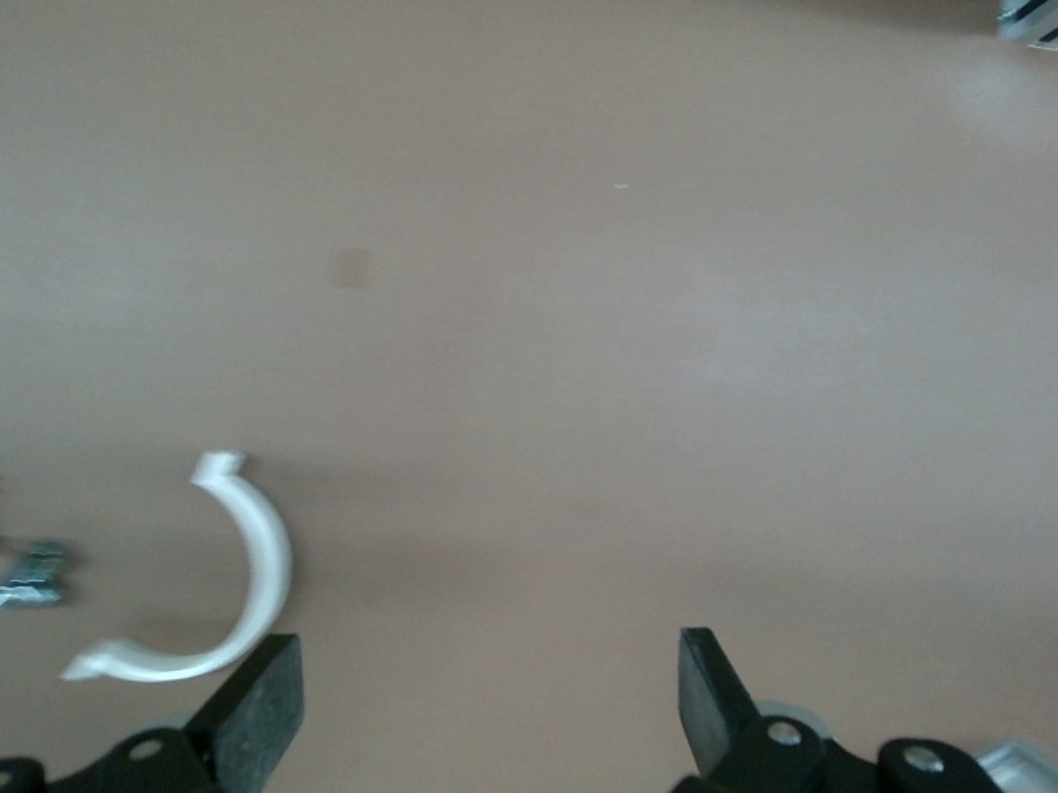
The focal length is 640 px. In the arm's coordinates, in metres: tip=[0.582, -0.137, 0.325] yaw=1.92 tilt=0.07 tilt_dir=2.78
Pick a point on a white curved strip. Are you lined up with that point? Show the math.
White curved strip: pixel (123, 660)
Where the gripper would land: (503, 468)
Offset right in the picture: about -0.287 m
Offset up in the picture: about -0.135 m
Picture right, in the arm's axes = (cos(yaw), sin(yaw)) = (cos(1.92), sin(1.92)) = (-0.342, 0.940)
Picture up, in the arm's axes = (-sin(yaw), cos(yaw)) = (-0.940, -0.342)
Move = offset right * picture right + offset up * picture up = -0.287 * (-0.342, 0.940) + (-0.135) * (-0.940, -0.342) = (0.225, -0.224) m
New position = tip + move = (0.582, -0.137) + (0.225, -0.224) = (0.807, -0.361) m
Distance to move = sqrt(0.225^2 + (-0.224)^2) = 0.317 m
Lined up (within 0.02 m)? 0.317 >= 0.02, so no
